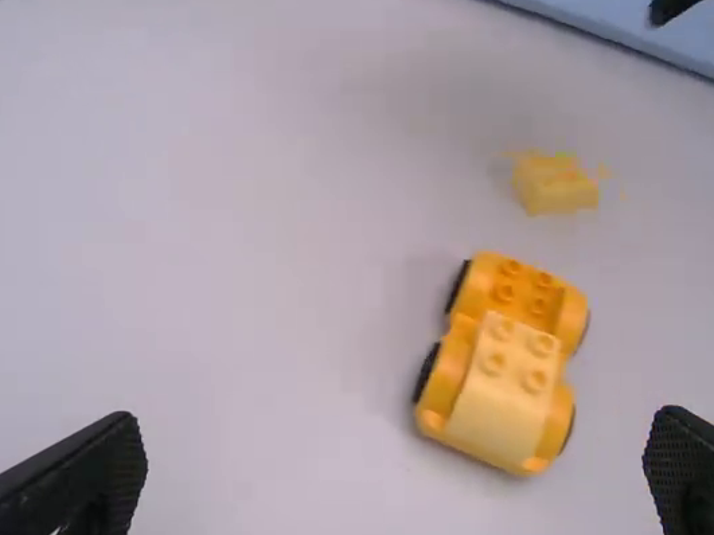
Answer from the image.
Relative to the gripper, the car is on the right.
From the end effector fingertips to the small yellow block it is 0.233 m.
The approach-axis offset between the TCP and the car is 0.087 m.
